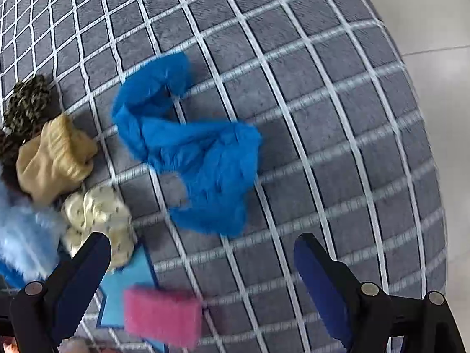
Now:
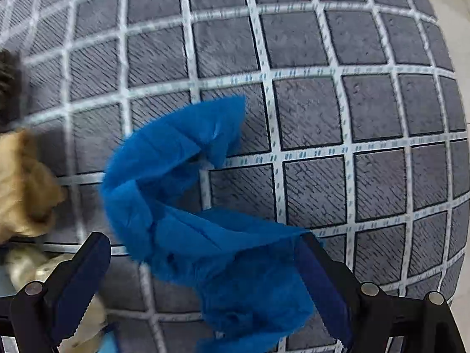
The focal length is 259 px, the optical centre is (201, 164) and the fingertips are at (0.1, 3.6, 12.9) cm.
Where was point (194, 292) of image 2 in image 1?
[180, 181]
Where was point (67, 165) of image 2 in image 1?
[96, 128]
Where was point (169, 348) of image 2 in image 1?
[184, 244]
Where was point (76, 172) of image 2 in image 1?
[102, 130]
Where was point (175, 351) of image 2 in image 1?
[188, 245]
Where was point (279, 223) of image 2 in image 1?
[231, 121]
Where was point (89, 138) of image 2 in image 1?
[107, 107]
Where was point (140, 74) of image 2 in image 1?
[128, 62]
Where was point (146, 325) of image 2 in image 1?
[164, 226]
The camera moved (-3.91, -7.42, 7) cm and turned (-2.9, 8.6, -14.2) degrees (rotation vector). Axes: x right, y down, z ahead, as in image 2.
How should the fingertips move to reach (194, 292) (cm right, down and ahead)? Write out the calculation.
Match in image 1: (180, 181)
Lens distortion: too large to triangulate
Estimated depth ~ 13.7 cm
Right of the camera ~ -0.4 cm
Down from the camera ~ 7.4 cm
From the fingertips = (right, down, depth) - fingertips = (-0.4, 7.4, 13.7) - (0.1, 3.6, 12.9) = (-0.5, 3.8, 0.8) cm
Would the fingertips close on that exact spot? no
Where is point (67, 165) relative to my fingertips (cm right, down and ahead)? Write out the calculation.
Match in image 1: (96, 128)
Lens distortion: significant, but it mostly cancels in the depth
Corrected for the turn = (96, 128) rotated by (2.9, -8.6, 14.2) degrees = (62, 79)
Parallax in y = 79 - 165 = -86 px
Pixels from centre = 79 - 164 = -85 px
Depth = (focal length * move down - pixels from centre * move ahead) / parallax = (259 * (-7.42) - (-85) * 7) / (-86) = (-1921.78 - (-595)) / (-86) = -1326.78 / (-86) = 15.4 cm
Right of the camera ~ -8.9 cm
Down from the camera ~ 0.1 cm
From the fingertips = (right, down, depth) - fingertips = (-8.9, 0.1, 15.4) - (0.1, 3.6, 12.9) = (-9.0, -3.5, 2.5) cm
Would the fingertips close on that exact spot? no
